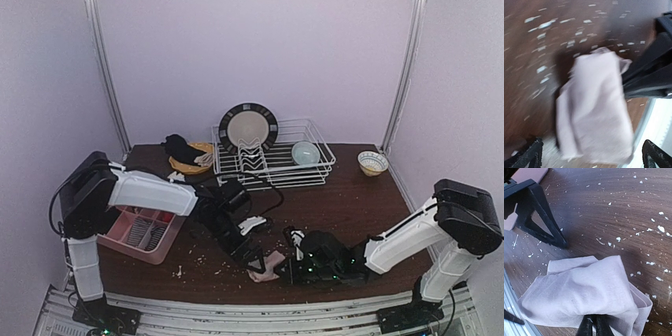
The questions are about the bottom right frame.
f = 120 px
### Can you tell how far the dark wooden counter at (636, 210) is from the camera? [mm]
101 millimeters from the camera.

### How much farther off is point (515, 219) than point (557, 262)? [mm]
About 142 millimeters further away.

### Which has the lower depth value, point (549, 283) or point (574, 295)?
Point (574, 295) is closer.

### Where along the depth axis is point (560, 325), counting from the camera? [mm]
The camera is 87 millimeters from point (560, 325).

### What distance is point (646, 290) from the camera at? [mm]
Roughly 82 millimeters.

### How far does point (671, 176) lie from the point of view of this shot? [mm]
I'd estimate 83 millimeters.

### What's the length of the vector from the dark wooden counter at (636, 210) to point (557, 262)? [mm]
101 millimeters or so.

